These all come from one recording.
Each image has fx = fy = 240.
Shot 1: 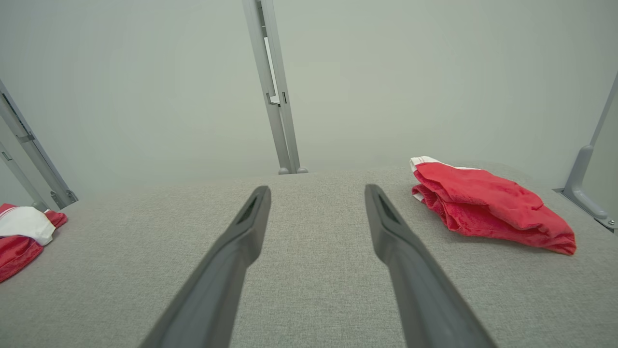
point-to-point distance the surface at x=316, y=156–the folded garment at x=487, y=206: 58.6 cm
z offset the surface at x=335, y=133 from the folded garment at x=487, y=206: 49.8 cm
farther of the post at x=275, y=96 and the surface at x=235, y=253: The post at x=275, y=96
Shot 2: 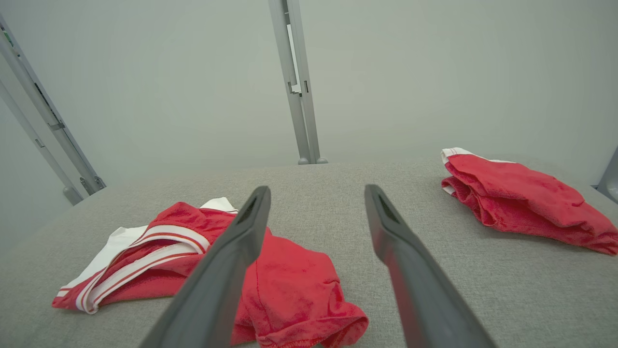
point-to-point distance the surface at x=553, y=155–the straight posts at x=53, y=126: 183.1 cm
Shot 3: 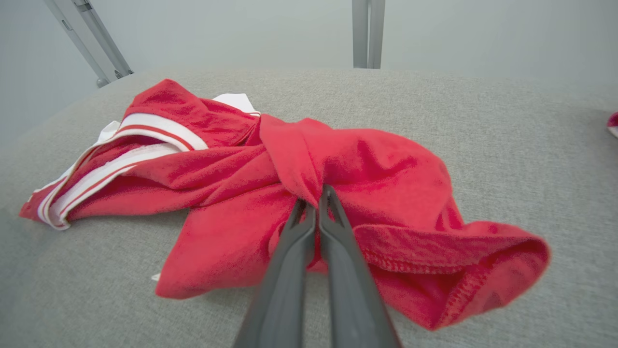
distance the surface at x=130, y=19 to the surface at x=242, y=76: 80.4 cm
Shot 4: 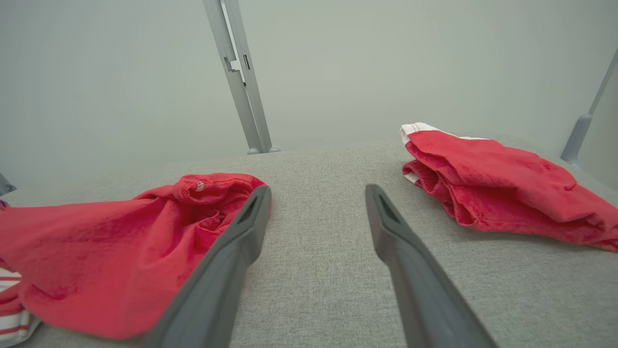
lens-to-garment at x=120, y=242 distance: 19.9 cm
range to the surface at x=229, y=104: 67.8 cm
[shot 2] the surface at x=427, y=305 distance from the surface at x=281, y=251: 19.8 cm
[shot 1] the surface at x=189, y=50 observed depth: 70.9 cm
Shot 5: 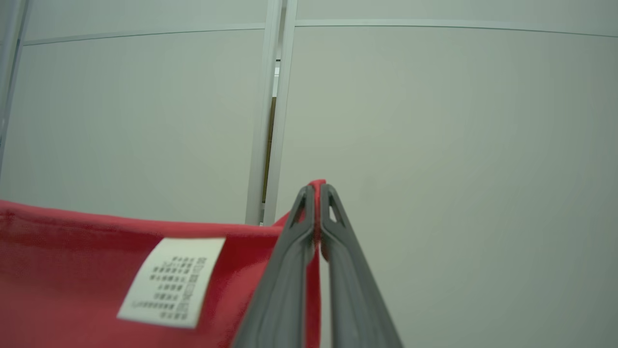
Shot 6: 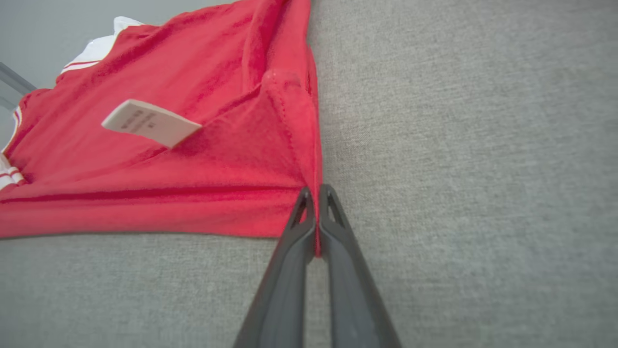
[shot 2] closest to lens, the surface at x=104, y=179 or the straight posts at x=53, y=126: The straight posts at x=53, y=126
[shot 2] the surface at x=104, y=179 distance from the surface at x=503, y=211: 145.4 cm
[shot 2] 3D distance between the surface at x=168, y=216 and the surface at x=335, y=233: 21.9 cm
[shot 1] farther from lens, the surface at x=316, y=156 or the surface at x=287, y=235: The surface at x=316, y=156
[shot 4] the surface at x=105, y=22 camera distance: 57.0 cm
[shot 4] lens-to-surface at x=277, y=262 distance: 21.6 cm
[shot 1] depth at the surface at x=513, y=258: 26.8 cm
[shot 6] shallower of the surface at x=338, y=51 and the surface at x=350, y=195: The surface at x=350, y=195
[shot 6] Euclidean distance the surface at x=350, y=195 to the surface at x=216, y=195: 7.5 cm
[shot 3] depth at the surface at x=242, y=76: 39.1 cm
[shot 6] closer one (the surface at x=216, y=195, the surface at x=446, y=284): The surface at x=446, y=284
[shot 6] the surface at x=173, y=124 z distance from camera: 12.1 cm
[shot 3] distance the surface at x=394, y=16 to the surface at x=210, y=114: 53.8 cm
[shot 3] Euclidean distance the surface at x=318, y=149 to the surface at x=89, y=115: 45.2 cm
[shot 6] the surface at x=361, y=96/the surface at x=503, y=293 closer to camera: The surface at x=503, y=293
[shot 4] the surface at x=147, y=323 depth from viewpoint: 15.2 cm
